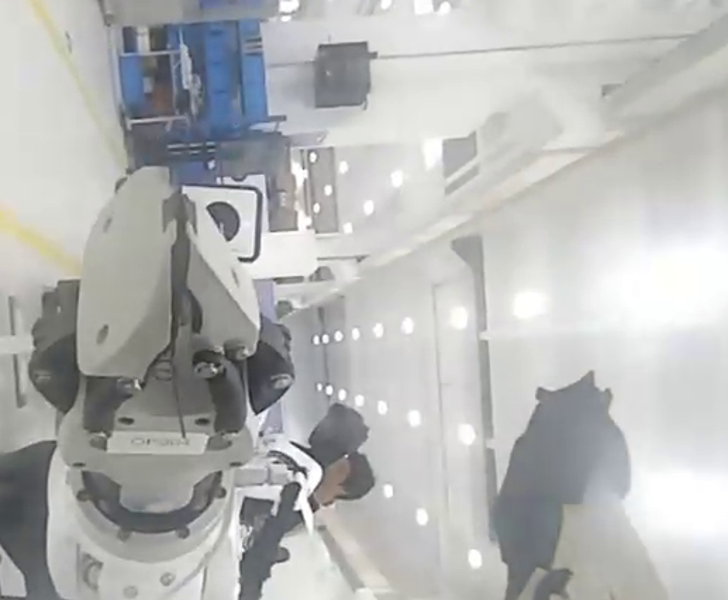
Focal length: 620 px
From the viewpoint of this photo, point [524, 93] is 6.36m away.
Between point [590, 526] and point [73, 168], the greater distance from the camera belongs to point [73, 168].
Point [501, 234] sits 6.90m from the camera.
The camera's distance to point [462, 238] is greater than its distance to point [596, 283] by 1.32m.
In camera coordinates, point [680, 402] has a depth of 5.26m.
